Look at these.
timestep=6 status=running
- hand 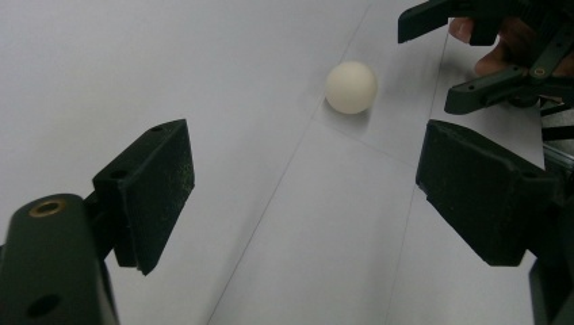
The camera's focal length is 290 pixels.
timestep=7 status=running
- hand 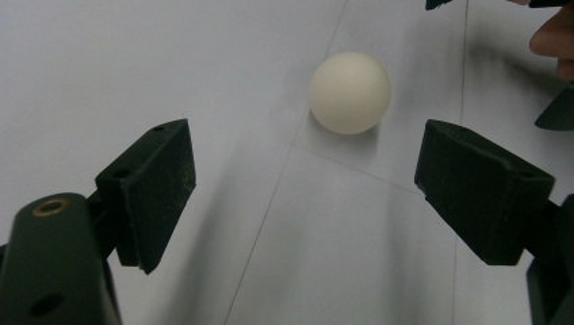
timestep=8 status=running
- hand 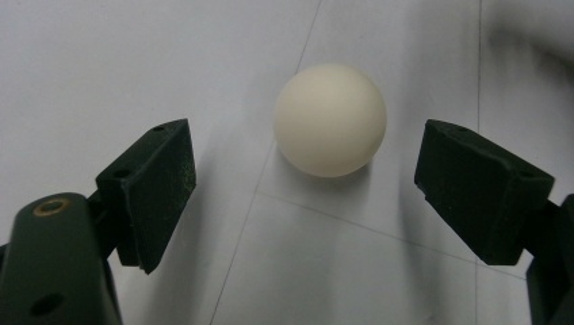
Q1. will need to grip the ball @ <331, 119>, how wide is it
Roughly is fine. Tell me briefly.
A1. Approximately 4 cm.

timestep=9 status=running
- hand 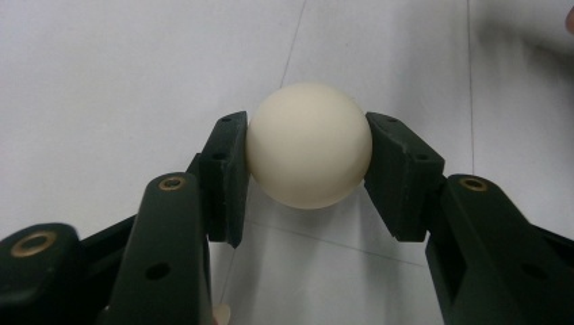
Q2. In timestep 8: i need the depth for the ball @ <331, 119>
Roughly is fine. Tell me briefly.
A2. Around 9 cm.

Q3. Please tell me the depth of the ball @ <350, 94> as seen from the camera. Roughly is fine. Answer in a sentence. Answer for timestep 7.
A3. The camera is 13 cm from the ball @ <350, 94>.

